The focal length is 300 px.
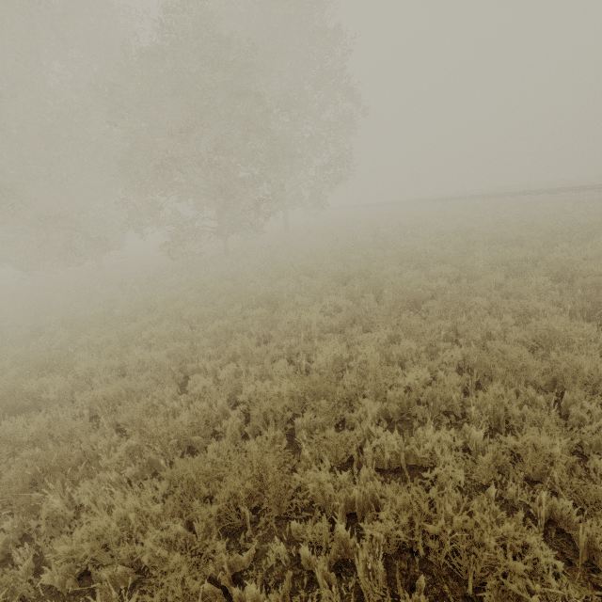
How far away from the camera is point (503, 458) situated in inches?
126

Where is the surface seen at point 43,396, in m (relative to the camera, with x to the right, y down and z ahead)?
(-4.97, 1.84, 5.82)

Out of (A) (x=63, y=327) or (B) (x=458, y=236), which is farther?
(B) (x=458, y=236)

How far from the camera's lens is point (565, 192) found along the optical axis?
1945 centimetres

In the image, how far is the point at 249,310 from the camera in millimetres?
8781

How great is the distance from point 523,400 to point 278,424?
3.31 m

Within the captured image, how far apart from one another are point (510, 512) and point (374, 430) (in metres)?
1.46

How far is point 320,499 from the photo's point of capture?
10.5ft

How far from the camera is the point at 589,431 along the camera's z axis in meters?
3.50

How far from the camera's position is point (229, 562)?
111 inches

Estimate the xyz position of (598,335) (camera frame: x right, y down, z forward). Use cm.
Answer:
(496, 57, 501)

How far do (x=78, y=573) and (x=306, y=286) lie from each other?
301 inches

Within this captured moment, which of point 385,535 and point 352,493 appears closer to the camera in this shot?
point 385,535

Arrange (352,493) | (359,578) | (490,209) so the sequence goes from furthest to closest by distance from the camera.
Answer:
1. (490,209)
2. (352,493)
3. (359,578)

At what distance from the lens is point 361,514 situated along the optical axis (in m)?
3.15

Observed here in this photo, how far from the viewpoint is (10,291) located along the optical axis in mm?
20125

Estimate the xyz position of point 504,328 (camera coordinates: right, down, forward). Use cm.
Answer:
(391, 53, 578)

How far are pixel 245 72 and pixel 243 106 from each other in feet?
6.38

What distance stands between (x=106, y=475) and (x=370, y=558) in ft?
10.9

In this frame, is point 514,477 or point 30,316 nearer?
point 514,477

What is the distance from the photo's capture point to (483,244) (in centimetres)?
1207

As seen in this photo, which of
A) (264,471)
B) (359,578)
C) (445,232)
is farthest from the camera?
(445,232)
